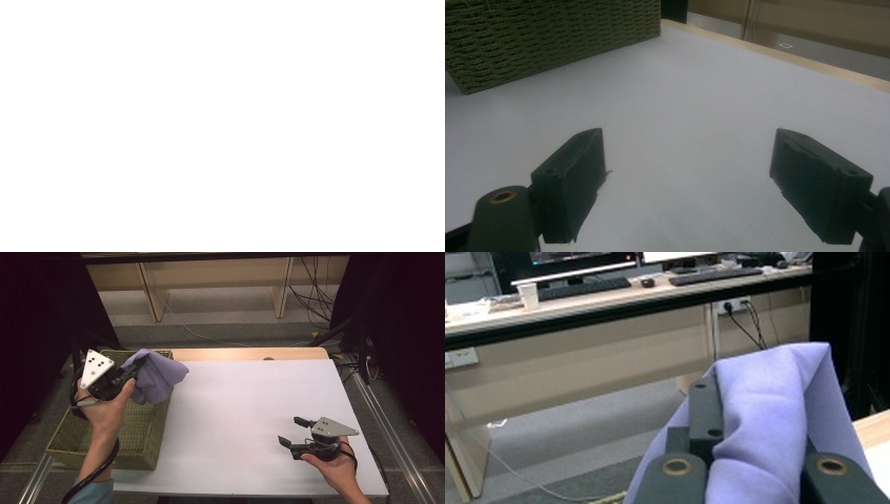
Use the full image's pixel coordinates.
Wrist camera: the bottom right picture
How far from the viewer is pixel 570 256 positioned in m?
1.817

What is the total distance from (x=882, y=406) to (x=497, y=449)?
1893 millimetres

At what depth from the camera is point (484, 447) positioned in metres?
1.938

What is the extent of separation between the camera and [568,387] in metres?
1.668

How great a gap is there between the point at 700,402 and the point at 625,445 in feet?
6.133

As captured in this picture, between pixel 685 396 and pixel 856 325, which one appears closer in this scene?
pixel 856 325

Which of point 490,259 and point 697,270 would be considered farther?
point 490,259

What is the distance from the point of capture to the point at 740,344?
1.810 meters

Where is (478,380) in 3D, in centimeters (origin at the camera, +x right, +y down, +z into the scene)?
(-73.4, 1.1, 152.6)

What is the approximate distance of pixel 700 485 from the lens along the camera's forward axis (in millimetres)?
68

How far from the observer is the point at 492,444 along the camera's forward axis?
2.107 metres

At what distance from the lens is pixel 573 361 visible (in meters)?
1.632

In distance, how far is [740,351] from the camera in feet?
5.985

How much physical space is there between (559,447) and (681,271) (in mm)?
1112

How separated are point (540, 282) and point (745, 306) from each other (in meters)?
0.972

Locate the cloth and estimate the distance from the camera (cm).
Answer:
(766,460), 7.1 cm

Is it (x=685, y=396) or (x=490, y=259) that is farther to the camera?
(x=490, y=259)

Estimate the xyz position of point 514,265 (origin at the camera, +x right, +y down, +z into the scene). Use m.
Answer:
(-0.685, -0.511, 1.755)
